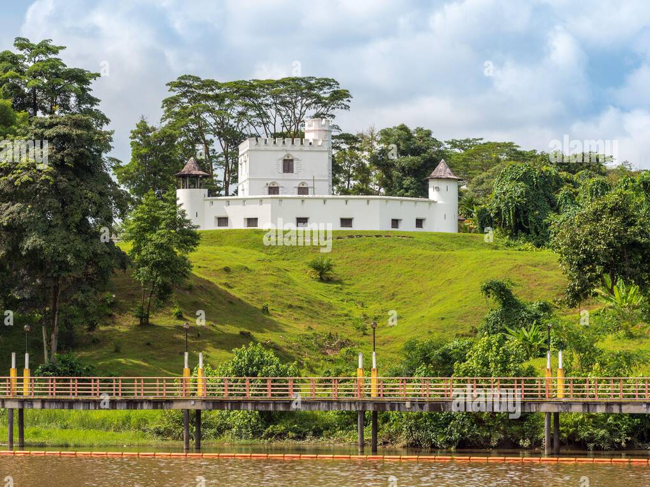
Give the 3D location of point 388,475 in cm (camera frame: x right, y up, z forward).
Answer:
(220, -800, 3767)

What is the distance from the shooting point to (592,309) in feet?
224

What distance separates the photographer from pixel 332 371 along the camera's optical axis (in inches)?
2116

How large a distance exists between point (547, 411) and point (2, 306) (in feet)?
117

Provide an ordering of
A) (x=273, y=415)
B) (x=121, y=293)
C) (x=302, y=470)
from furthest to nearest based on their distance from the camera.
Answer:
(x=121, y=293), (x=273, y=415), (x=302, y=470)

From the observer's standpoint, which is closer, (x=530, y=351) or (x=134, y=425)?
(x=134, y=425)

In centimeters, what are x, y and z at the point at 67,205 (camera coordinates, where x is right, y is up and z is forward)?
(-1360, 201, 5754)

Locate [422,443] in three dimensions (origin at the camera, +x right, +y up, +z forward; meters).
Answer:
(3.98, -8.18, 44.59)

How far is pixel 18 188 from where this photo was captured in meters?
56.2

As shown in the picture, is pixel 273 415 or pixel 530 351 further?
pixel 530 351

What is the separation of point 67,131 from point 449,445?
26.9 m

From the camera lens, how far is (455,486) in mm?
35127

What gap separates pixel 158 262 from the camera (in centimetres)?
6557

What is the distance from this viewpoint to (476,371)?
46.0 metres

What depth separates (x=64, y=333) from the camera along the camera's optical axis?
61282 mm

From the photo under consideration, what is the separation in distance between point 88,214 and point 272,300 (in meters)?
18.9

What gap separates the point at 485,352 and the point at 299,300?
96.9ft

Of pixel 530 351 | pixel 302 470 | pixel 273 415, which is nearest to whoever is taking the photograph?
pixel 302 470

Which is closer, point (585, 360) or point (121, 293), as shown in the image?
point (585, 360)

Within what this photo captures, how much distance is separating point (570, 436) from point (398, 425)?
6.95 m

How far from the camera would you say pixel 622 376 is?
4538 cm

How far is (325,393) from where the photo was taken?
43749mm

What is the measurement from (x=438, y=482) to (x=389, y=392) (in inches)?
304
